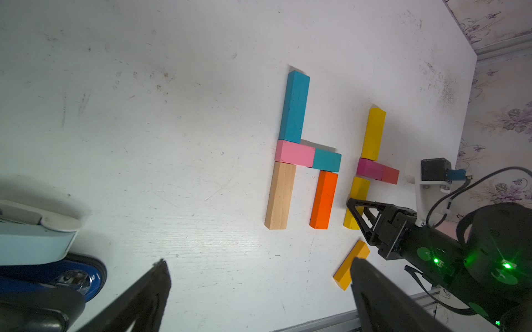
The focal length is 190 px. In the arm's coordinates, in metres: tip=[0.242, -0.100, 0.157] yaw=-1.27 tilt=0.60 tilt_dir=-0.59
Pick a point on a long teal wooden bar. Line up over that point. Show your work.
Long teal wooden bar: at (295, 106)
Going straight down, the gripper lands at: (206, 196)
Error right in the image ≈ 0.121 m
Error up in the image ≈ 0.107 m
Image right, in the arm's axes = (cos(yaw), sin(yaw)) = (cos(-1.27), sin(-1.27)) = (0.296, -0.955)
Image up, in the arm's axes = (-sin(yaw), cos(yaw)) = (0.955, 0.296)
Move = error right * image right + error up * image up = 0.121 * (0.296, -0.955) + 0.107 * (0.955, 0.296) = (0.138, -0.084) m
Goal = tip + move = (0.242, -0.100) + (0.138, -0.084) = (0.380, -0.184) m
Length of the move = sqrt(0.138^2 + (-0.084)^2) = 0.162 m
Lined up already (within 0.02 m)? 0.162 >= 0.02, so no
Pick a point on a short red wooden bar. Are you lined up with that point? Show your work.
Short red wooden bar: at (391, 174)
Going straight down, the gripper lands at: (206, 196)
Error right in the image ≈ 0.370 m
Error up in the image ≈ -0.004 m
Image right, in the arm's axes = (cos(yaw), sin(yaw)) = (cos(-1.27), sin(-1.27)) = (0.296, -0.955)
Image up, in the arm's axes = (-sin(yaw), cos(yaw)) = (0.955, 0.296)
Move = error right * image right + error up * image up = 0.370 * (0.296, -0.955) + (-0.004) * (0.955, 0.296) = (0.106, -0.355) m
Goal = tip + move = (0.242, -0.100) + (0.106, -0.355) = (0.348, -0.455) m
Length of the move = sqrt(0.106^2 + (-0.355)^2) = 0.370 m
Lined up (within 0.02 m)? 0.370 >= 0.02, so no
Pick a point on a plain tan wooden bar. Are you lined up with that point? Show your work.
Plain tan wooden bar: at (281, 195)
Going straight down, the gripper lands at: (206, 196)
Error right in the image ≈ 0.100 m
Error up in the image ≈ -0.010 m
Image right, in the arm's axes = (cos(yaw), sin(yaw)) = (cos(-1.27), sin(-1.27)) = (0.296, -0.955)
Image up, in the arm's axes = (-sin(yaw), cos(yaw)) = (0.955, 0.296)
Move = error right * image right + error up * image up = 0.100 * (0.296, -0.955) + (-0.010) * (0.955, 0.296) = (0.020, -0.098) m
Goal = tip + move = (0.242, -0.100) + (0.020, -0.098) = (0.262, -0.198) m
Length of the move = sqrt(0.020^2 + (-0.098)^2) = 0.100 m
Lined up (within 0.02 m)? 0.100 >= 0.02, so no
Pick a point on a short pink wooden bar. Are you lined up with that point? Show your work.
Short pink wooden bar: at (293, 152)
Going straight down, the gripper lands at: (206, 196)
Error right in the image ≈ 0.117 m
Error up in the image ≈ 0.047 m
Image right, in the arm's axes = (cos(yaw), sin(yaw)) = (cos(-1.27), sin(-1.27)) = (0.296, -0.955)
Image up, in the arm's axes = (-sin(yaw), cos(yaw)) = (0.955, 0.296)
Move = error right * image right + error up * image up = 0.117 * (0.296, -0.955) + 0.047 * (0.955, 0.296) = (0.080, -0.098) m
Goal = tip + move = (0.242, -0.100) + (0.080, -0.098) = (0.322, -0.198) m
Length of the move = sqrt(0.080^2 + (-0.098)^2) = 0.127 m
Lined up (within 0.02 m)? 0.127 >= 0.02, so no
